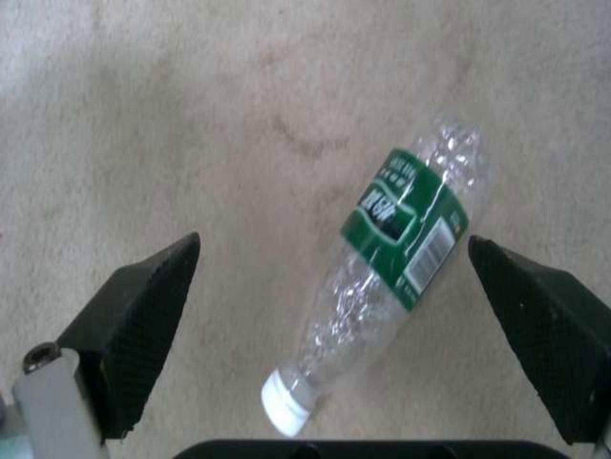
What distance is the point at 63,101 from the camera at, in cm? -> about 30.8 cm
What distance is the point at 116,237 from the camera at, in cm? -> about 27.7 cm
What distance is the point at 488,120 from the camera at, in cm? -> about 23.3 cm
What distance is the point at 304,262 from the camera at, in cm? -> about 24.4 cm
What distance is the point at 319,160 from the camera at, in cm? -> about 25.4 cm
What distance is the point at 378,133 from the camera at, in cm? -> about 24.7 cm
